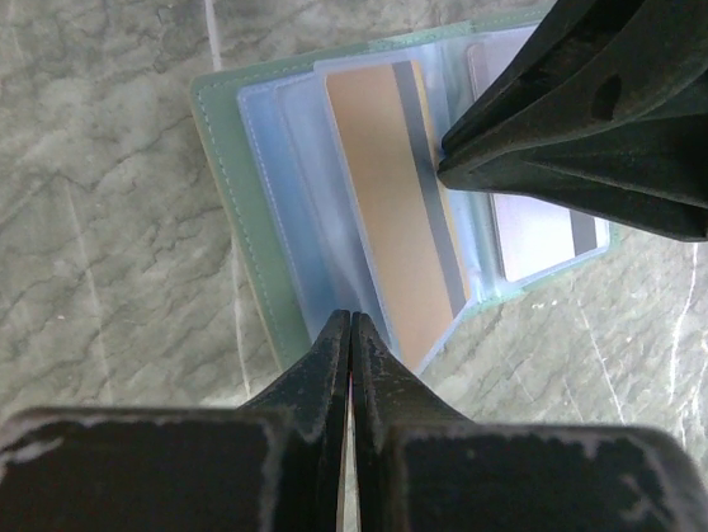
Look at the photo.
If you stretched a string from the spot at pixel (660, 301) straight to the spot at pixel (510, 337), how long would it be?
In the real scene, the spot at pixel (660, 301) and the spot at pixel (510, 337) are separated by 10 centimeters, point to point.

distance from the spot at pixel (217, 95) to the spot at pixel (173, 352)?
As the crow flies, the spot at pixel (217, 95) to the spot at pixel (173, 352) is 8 centimeters.

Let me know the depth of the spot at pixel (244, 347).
Relative to the camera, the spot at pixel (244, 347) sits at a depth of 16 centimeters.

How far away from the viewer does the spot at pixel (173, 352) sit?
The photo places the spot at pixel (173, 352) at a depth of 15 centimeters.

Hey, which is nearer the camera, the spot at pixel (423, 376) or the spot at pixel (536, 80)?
In the comparison between the spot at pixel (423, 376) and the spot at pixel (536, 80), the closer to the camera is the spot at pixel (536, 80).

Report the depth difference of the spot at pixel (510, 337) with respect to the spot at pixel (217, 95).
The difference in camera distance, the spot at pixel (510, 337) minus the spot at pixel (217, 95), is 6 centimeters.

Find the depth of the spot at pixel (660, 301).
The estimated depth of the spot at pixel (660, 301) from the camera is 24 centimeters.

